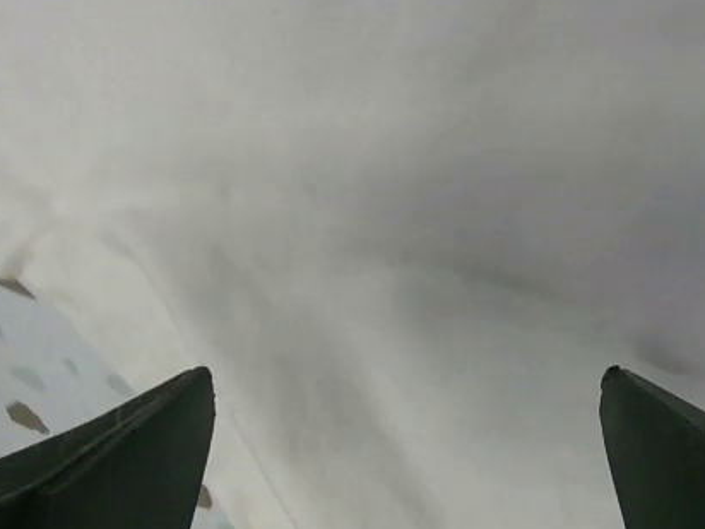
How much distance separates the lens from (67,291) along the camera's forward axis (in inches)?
9.29

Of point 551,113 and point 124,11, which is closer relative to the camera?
point 551,113

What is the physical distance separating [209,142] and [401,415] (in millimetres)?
98

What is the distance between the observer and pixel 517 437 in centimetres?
19.4

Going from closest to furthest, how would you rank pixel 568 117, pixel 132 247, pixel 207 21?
pixel 568 117
pixel 207 21
pixel 132 247

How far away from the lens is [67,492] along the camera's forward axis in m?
0.087

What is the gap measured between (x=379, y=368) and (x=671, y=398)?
0.324ft

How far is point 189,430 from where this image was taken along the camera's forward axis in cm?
13.3

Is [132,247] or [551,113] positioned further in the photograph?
[132,247]

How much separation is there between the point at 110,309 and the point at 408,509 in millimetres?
121

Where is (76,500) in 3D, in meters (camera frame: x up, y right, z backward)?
(-0.031, -0.036, -0.090)

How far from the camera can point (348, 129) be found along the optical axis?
16.8 centimetres

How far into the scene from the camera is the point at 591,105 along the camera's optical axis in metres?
0.143

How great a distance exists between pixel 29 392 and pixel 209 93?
0.162 meters

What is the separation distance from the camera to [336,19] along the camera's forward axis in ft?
0.512

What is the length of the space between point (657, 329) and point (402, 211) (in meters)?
0.071

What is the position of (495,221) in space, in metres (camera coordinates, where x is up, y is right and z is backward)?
(0.010, 0.035, -0.165)

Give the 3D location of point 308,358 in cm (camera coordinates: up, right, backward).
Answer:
(-2.9, -1.3, -21.0)

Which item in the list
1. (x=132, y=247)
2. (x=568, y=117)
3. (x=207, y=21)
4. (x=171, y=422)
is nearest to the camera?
(x=171, y=422)

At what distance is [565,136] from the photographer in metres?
0.149

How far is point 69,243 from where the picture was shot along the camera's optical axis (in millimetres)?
224

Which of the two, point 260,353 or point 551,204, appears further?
point 260,353

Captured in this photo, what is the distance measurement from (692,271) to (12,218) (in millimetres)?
204
